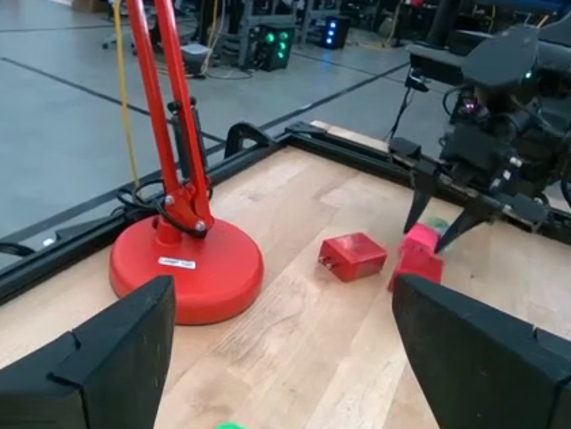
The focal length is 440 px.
Find the distance between pixel x=77, y=272 and the camera. [centimetres] Reply in plain English.
=> It's about 38.7 centimetres away.
Where along the depth axis is pixel x=4, y=49, counting from the camera (centimetres)? Reply in plain English.
=> Around 385.9 centimetres.
Depth estimate for pixel x=406, y=247, please. [centimetres] Reply in plain English.
=> 47.7 centimetres.
Distance of pixel x=442, y=300 from the lens (centimetres)? Reply in plain English.
=> Depth: 9.0 centimetres.
Give me the depth of pixel x=567, y=35. [centimetres] Reply in plain English.
=> 52.4 centimetres.
How far back from the lens is pixel x=558, y=44 (centimetres)? Reply in plain English.
=> 51.7 centimetres.
In this picture, how far from the camera is pixel x=26, y=344 (centimetres)? Reply in plain English.
=> That's 30.9 centimetres.
